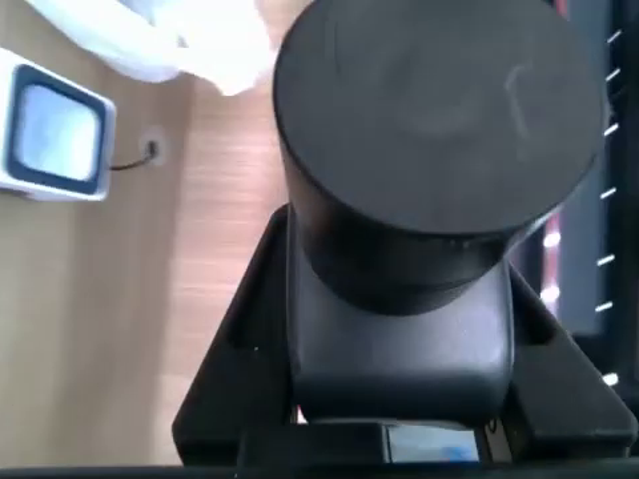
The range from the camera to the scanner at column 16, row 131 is 32 centimeters.
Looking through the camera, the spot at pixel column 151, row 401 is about 62 centimeters away.
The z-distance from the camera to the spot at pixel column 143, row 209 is 56 centimeters.
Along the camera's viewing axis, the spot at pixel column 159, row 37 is 41 centimeters out.
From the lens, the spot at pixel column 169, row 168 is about 61 centimeters away.
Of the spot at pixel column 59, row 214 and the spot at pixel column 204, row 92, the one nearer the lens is the spot at pixel column 59, row 214.
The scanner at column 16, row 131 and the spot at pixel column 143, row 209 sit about 25 centimeters from each other.
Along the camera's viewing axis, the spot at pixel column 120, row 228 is 52 centimeters out.
